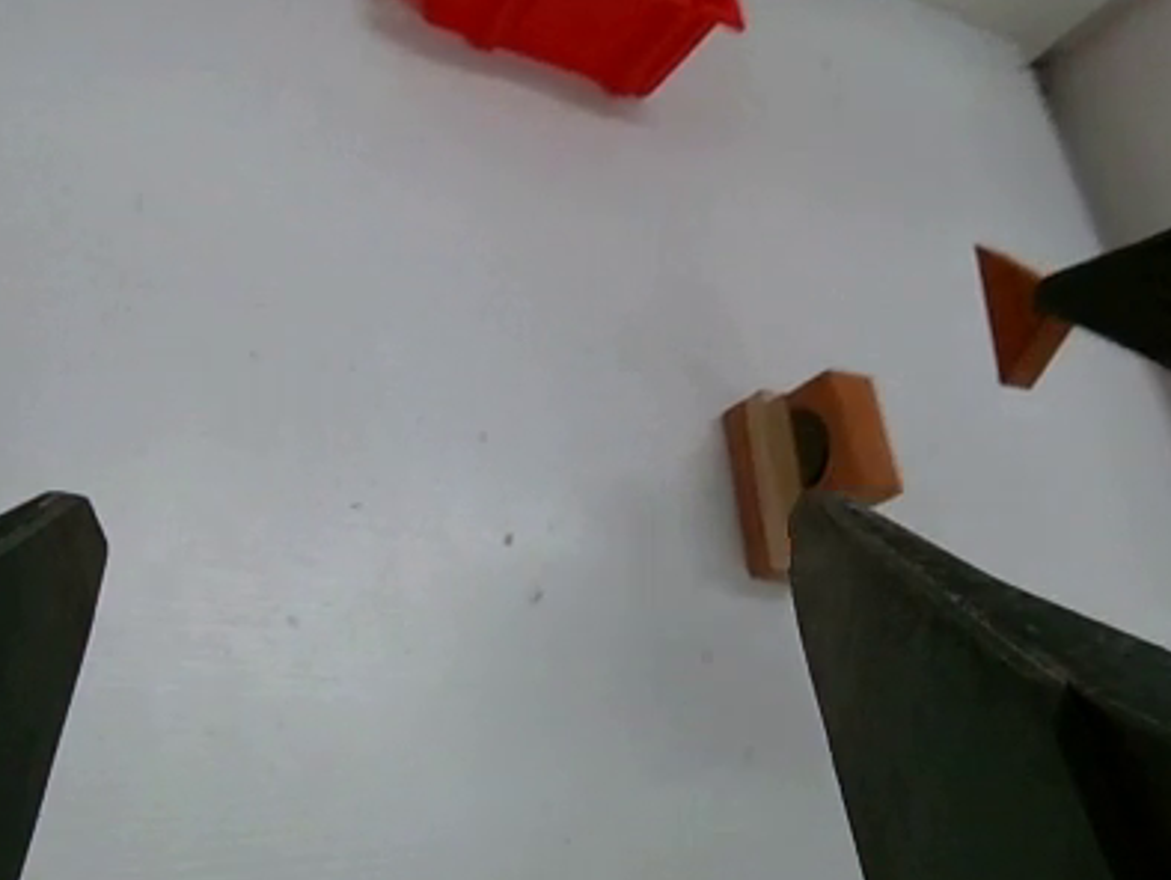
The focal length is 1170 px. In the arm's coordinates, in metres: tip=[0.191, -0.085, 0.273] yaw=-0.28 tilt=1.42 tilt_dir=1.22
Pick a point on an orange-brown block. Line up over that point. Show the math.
Orange-brown block: pixel (1026, 340)
Going straight down, the gripper lands at: (68, 826)
Error right in the image: about 0.298 m
Error up in the image: about 0.174 m
Image right, in the arm's axes = (cos(yaw), sin(yaw)) = (cos(-0.28), sin(-0.28)) = (0.961, -0.276)
Image up, in the arm's axes = (-sin(yaw), cos(yaw)) = (0.276, 0.961)
Move = error right * image right + error up * image up = 0.298 * (0.961, -0.276) + 0.174 * (0.276, 0.961) = (0.334, 0.085) m
Target = tip + move = (0.191, -0.085) + (0.334, 0.085) = (0.525, 0.000) m
Distance to move = sqrt(0.334^2 + 0.085^2) = 0.345 m
Already lined up (within 0.02 m)? 0.345 >= 0.02, so no
